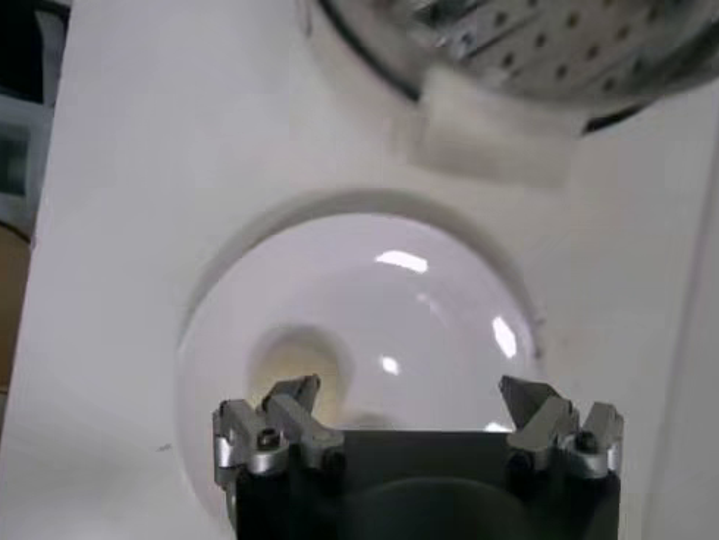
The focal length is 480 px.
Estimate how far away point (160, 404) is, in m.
0.401
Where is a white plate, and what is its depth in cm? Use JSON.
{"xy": [361, 301], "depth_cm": 41.3}
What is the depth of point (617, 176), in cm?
44.7
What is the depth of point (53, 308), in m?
0.386
